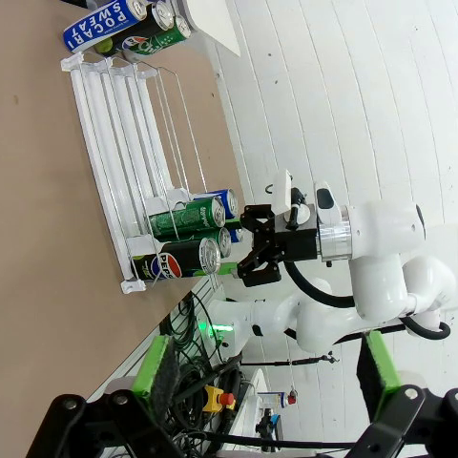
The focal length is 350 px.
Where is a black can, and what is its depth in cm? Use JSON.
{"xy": [180, 260], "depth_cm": 49.4}
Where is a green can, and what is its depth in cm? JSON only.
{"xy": [201, 215], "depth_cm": 54.3}
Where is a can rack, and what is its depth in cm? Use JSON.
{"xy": [120, 116], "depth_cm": 56.6}
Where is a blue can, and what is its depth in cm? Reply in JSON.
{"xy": [118, 14], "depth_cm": 40.9}
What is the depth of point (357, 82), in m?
1.701
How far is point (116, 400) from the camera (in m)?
0.091
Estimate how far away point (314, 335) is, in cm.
90.4
